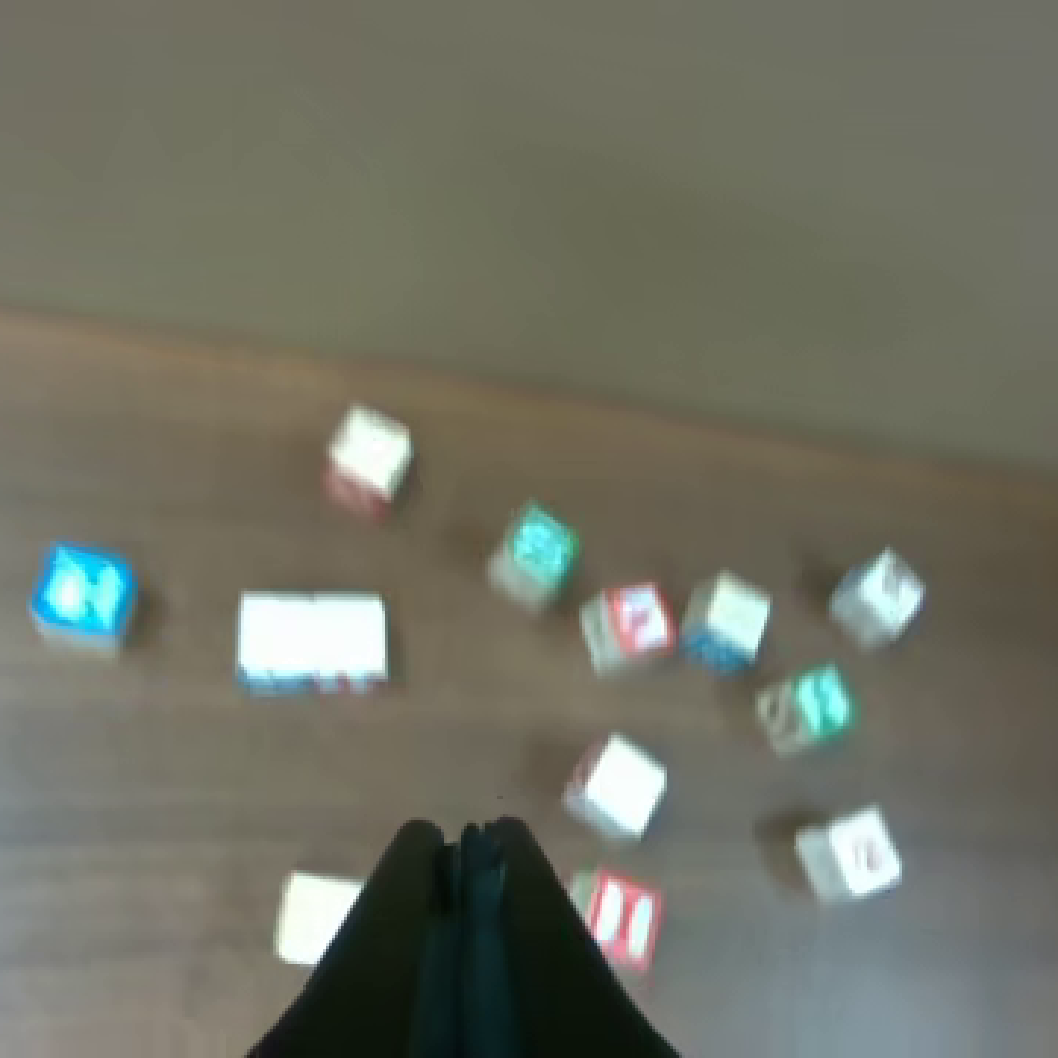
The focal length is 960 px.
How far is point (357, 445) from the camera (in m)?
0.428
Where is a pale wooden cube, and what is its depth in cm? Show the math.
Location: (850, 853)
Endpoints: (807, 873), (891, 845)
Span in the image = √((891 − 807)² + (873 − 845)²) = 89 px
Physical span ≈ 3.9 cm
Distance = focal length × physical span / span in the image = 960 × 3.9 / 89 = 42.1 cm
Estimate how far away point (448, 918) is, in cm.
7.7
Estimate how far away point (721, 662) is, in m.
0.466
